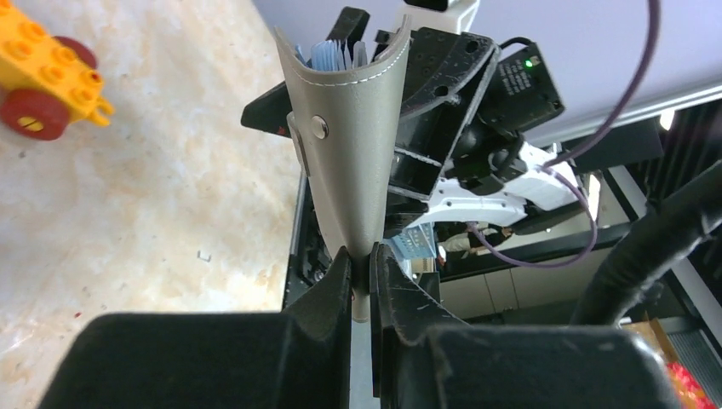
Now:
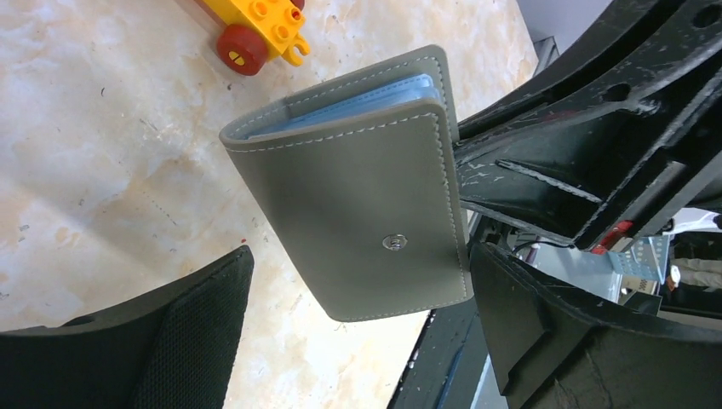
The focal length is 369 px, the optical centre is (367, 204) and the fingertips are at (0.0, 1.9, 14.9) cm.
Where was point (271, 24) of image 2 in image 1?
[69, 87]
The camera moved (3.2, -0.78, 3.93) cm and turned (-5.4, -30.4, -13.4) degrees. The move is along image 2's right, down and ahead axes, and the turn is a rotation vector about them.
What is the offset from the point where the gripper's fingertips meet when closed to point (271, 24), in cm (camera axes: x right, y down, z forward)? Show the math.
In image 1: (69, 87)
Lens distortion: small
With the camera's turn undone = (69, 87) rotated by (5.4, 30.4, 13.4) degrees = (336, 41)
Disparity in x = 336 - 271 = 65 px
Pixels from centre = 336 - 367 = -31 px
Depth = (focal length * move right - pixels from centre * move ahead) / disparity = (369 * 3.2 - (-31) * 3.93) / 65 = (1180.8 - (-121.83)) / 65 = 1302.63 / 65 = 20.0 cm
Right of the camera: about -5.3 cm
Down from the camera: about -9.9 cm
Offset = (right, down, depth) - fingertips = (-5.3, -9.9, 20.0) - (0.0, 1.9, 14.9) = (-5.3, -11.8, 5.1) cm
Would the fingertips close on that exact spot? no
